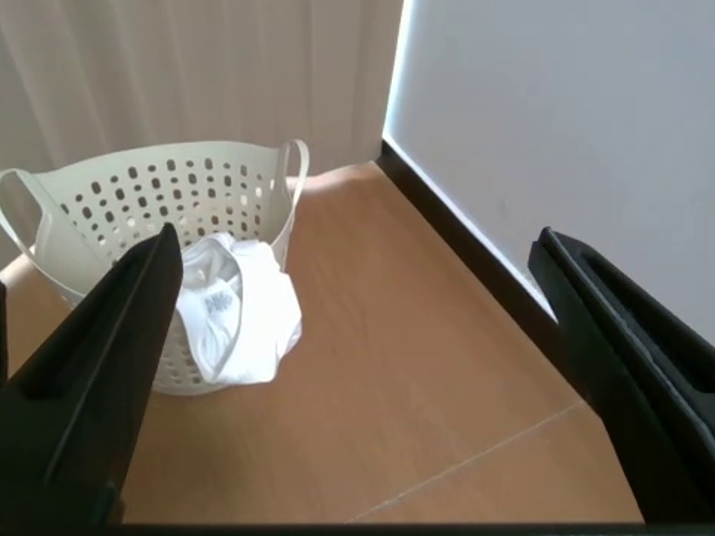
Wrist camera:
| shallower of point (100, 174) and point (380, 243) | point (100, 174) |
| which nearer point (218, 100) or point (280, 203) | point (280, 203) |
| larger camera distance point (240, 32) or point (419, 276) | point (419, 276) |
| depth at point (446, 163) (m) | 1.109 |
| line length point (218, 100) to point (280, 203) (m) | 0.331 |
